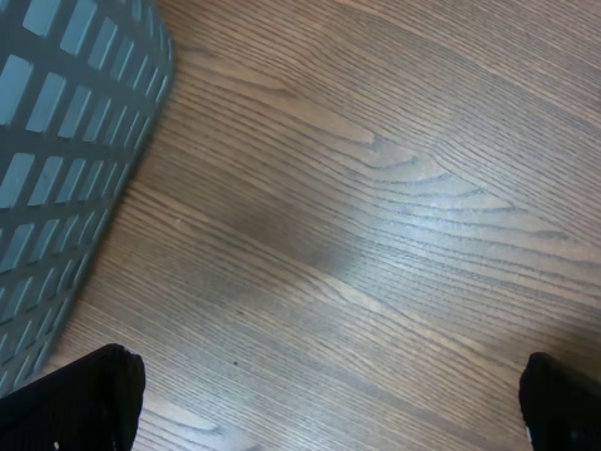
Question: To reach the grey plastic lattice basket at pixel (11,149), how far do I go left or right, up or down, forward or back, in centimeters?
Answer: left: 12.9, up: 2.8, forward: 9.1

